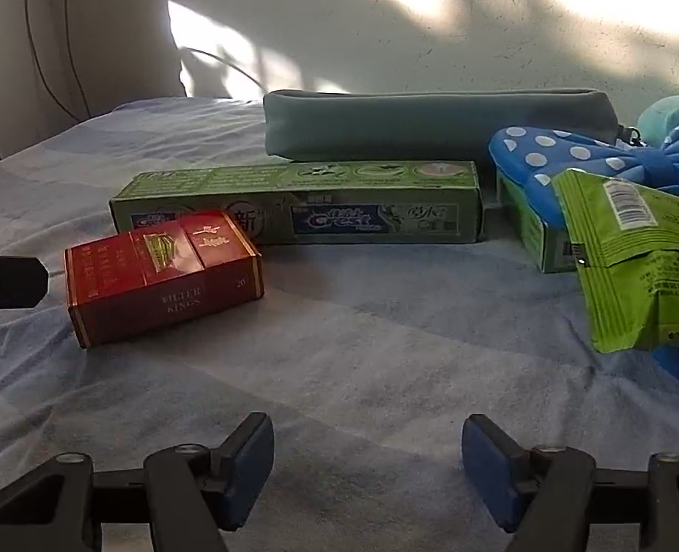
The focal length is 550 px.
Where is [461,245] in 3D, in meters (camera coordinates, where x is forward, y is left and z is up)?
(0.268, -0.061, 0.015)

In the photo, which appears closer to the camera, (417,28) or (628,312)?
(628,312)

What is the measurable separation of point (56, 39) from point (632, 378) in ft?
2.644

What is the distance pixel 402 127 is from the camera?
11.55 inches

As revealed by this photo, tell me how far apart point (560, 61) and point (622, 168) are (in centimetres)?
22.6

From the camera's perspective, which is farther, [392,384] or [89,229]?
[89,229]

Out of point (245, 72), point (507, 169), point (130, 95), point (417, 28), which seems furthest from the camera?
point (130, 95)

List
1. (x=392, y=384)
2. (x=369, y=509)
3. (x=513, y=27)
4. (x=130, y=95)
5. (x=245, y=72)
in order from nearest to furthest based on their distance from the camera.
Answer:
(x=369, y=509), (x=392, y=384), (x=513, y=27), (x=245, y=72), (x=130, y=95)

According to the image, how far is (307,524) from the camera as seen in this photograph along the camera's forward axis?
14.7 cm

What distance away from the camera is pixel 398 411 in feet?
0.594

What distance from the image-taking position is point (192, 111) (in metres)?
0.566

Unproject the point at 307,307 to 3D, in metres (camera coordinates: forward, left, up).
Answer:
(0.237, 0.014, -0.014)

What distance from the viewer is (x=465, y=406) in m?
0.179

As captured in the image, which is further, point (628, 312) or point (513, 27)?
point (513, 27)

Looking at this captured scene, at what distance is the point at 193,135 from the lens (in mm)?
478

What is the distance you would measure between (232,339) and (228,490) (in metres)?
0.134

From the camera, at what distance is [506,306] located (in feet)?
0.728

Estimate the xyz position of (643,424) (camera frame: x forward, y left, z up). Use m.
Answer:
(0.159, -0.103, -0.050)

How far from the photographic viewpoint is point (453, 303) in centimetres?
22.9

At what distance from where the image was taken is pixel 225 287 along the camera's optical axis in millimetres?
236

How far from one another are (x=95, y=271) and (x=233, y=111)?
35.0cm

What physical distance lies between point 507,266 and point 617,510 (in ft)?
0.577

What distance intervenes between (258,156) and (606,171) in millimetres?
264
